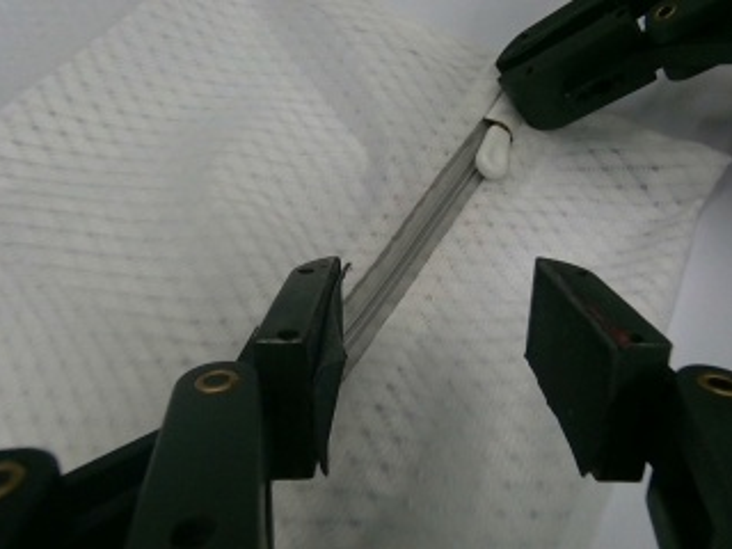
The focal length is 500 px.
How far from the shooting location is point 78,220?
15.6 cm

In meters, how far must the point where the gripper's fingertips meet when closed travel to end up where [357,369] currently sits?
0.033

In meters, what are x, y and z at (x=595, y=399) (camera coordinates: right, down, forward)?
(0.033, 0.018, 0.070)

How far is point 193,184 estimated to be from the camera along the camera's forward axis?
16.2 centimetres

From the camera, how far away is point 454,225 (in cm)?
15.6

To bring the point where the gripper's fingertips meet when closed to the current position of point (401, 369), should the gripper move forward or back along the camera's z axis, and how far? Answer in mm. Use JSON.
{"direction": "forward", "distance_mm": 23}

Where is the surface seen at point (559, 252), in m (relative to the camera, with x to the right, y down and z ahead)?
(0.061, -0.007, 0.152)

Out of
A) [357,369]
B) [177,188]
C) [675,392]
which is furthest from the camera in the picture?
[177,188]

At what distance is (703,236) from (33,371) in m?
0.205

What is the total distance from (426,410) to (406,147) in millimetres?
85

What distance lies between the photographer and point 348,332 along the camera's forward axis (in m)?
0.138

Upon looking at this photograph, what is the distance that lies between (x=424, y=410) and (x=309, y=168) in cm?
8.5

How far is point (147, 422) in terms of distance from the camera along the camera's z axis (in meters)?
0.116

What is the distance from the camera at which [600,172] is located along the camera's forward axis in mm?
162

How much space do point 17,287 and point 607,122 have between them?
0.193 metres

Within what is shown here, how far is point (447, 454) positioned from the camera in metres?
0.128

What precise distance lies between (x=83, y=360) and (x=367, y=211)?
0.295 ft

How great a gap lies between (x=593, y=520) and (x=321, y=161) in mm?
130

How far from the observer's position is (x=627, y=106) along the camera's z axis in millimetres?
182

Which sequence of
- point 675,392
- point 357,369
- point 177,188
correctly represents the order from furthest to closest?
point 177,188
point 357,369
point 675,392

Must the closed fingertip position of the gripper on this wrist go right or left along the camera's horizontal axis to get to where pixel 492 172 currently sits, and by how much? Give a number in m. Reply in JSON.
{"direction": "right", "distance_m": 0.026}

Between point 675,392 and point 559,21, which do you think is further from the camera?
point 559,21

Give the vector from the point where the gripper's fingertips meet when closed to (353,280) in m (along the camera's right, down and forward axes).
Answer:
(-0.018, -0.006, 0.029)

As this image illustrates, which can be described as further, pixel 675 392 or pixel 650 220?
pixel 650 220

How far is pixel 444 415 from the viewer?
5.18 inches

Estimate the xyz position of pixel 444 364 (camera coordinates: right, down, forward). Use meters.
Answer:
(0.022, 0.025, 0.137)

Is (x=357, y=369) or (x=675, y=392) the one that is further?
(x=357, y=369)
